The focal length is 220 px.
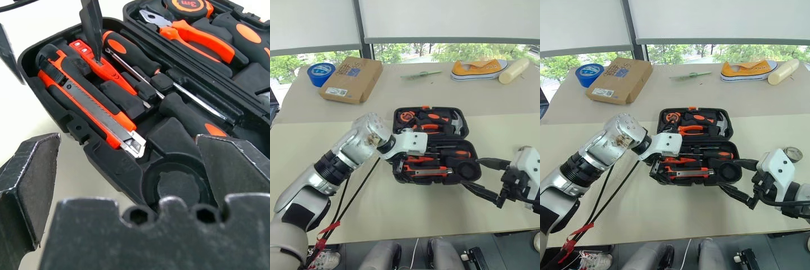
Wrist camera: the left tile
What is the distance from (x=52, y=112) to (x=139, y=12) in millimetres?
194

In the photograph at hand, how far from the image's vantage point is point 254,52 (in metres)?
0.259

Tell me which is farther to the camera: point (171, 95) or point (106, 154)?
point (171, 95)

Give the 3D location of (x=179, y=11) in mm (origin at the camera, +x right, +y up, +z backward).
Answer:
(57, 162, -295)

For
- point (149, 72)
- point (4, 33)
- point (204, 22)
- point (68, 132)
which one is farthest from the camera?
point (204, 22)

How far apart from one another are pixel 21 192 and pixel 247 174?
66mm

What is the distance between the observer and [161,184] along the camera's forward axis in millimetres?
171

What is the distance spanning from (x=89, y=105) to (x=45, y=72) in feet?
0.210

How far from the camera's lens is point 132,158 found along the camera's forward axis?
0.178 meters

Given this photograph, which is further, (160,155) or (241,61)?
(241,61)

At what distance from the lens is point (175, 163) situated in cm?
18.6

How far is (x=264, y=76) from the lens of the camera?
0.799 feet

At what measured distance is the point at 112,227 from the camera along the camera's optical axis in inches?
1.78

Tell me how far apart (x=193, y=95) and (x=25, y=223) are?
0.655 feet

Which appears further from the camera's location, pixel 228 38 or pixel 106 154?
pixel 228 38

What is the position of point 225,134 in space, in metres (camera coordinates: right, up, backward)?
(0.076, 0.001, -0.195)

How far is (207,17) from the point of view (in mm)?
311

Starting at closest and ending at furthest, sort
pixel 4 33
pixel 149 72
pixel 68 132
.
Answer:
pixel 4 33
pixel 68 132
pixel 149 72

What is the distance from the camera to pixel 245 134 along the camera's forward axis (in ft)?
0.705

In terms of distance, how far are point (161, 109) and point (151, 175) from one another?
6.9 cm

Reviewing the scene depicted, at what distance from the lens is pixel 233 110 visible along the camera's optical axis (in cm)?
21.6

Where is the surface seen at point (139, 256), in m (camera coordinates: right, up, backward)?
(0.001, -0.022, -0.041)

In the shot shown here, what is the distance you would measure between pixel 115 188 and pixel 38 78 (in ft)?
0.452
